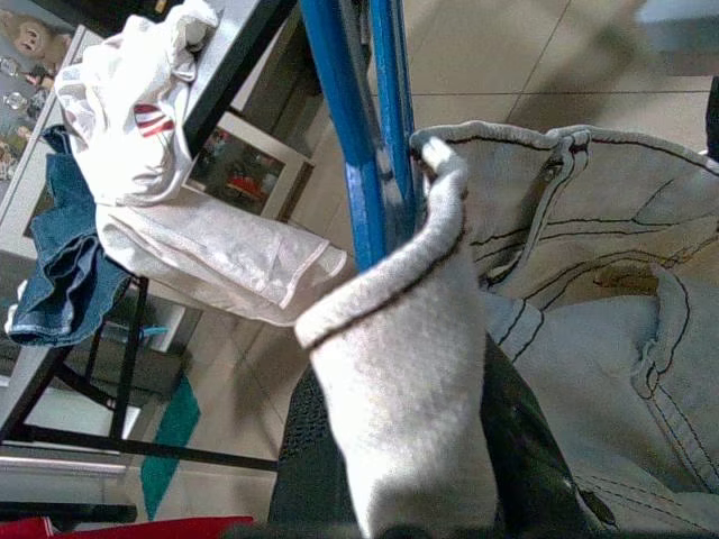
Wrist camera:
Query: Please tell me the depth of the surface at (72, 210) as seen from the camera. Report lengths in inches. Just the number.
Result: 25.0
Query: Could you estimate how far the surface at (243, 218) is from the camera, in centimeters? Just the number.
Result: 57.2
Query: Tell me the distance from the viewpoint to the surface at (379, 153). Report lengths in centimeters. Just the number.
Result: 6.8
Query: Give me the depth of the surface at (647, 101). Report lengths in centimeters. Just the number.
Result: 85.7
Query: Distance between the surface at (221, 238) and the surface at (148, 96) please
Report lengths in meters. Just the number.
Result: 0.176
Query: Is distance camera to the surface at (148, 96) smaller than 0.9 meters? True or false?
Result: true
